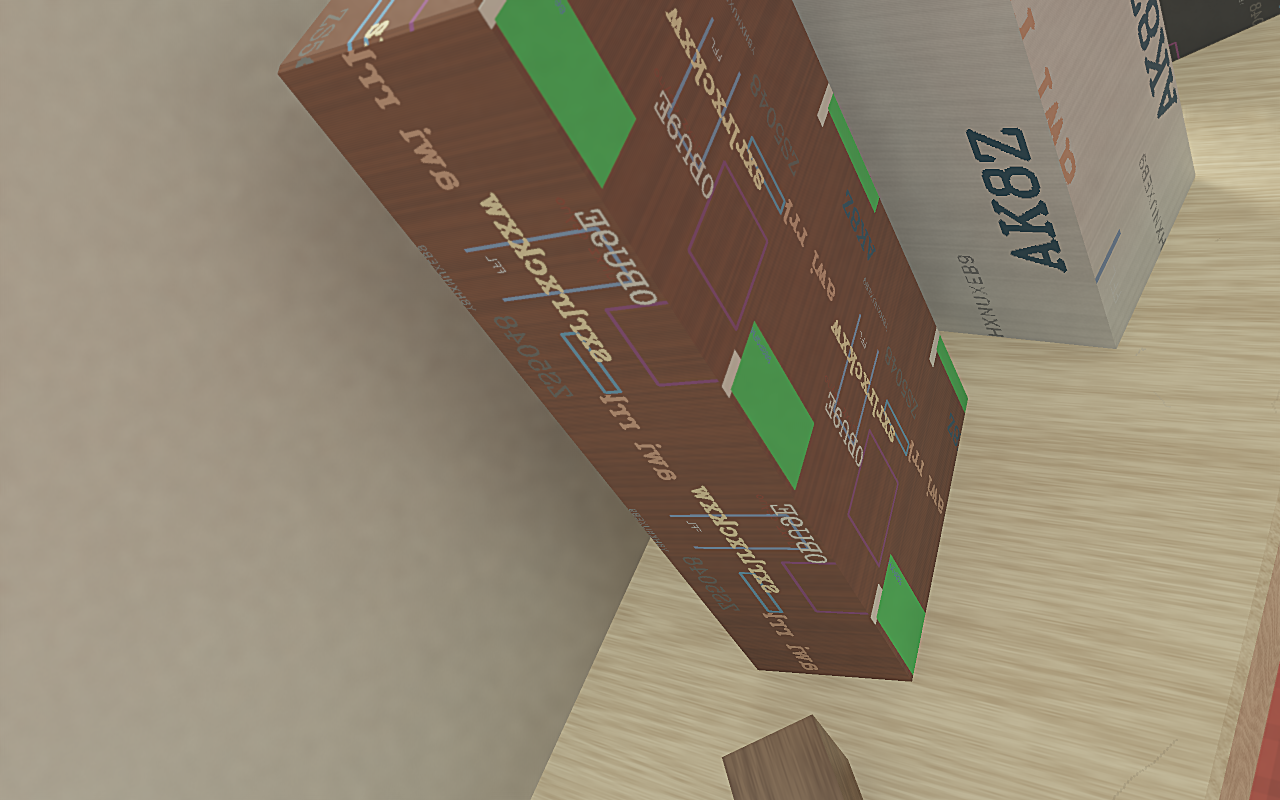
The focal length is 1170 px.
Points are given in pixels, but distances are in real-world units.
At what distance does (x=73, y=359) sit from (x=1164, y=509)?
229 mm

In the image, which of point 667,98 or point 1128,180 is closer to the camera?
point 667,98

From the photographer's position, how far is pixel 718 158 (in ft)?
0.67

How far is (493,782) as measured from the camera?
28.6cm

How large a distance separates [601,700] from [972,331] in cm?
14.4

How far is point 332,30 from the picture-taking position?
17.3cm

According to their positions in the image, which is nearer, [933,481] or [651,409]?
[651,409]

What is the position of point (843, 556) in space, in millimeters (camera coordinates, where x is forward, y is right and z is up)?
(239, 42, -32)

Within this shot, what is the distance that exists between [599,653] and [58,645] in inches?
5.89

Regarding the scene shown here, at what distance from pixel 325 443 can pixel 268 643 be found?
0.137 feet

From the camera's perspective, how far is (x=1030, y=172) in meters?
0.27

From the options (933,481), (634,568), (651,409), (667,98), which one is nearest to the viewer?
(667,98)

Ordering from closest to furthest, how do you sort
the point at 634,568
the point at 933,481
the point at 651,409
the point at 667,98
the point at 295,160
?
the point at 667,98
the point at 651,409
the point at 295,160
the point at 933,481
the point at 634,568

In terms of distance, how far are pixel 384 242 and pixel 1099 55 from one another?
16.9 centimetres

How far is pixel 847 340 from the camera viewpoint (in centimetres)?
24.8

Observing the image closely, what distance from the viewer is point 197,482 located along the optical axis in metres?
0.22

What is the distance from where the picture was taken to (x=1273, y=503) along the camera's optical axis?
25.5cm

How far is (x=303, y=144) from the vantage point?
23.8cm

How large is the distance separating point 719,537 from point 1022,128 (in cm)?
11.3

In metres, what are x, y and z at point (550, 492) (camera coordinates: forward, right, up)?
(0.301, -0.023, -0.024)

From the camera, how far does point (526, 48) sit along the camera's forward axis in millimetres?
161

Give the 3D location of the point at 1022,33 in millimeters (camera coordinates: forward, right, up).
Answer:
(240, 79, 75)
